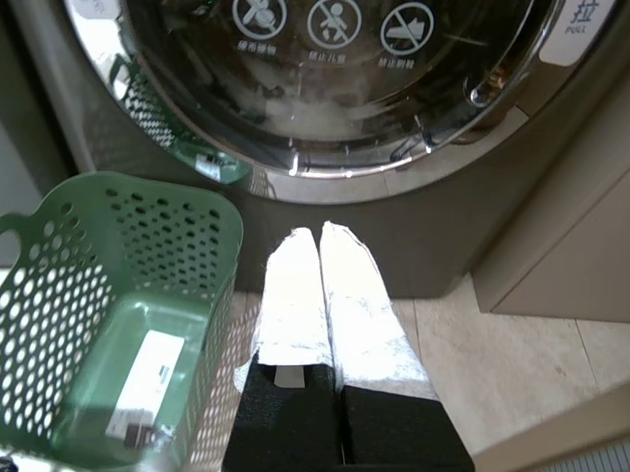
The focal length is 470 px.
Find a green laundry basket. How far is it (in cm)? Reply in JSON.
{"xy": [109, 302], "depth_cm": 81.8}
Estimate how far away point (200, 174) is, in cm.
62.0
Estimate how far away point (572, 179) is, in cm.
63.2
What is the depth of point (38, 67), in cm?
53.5
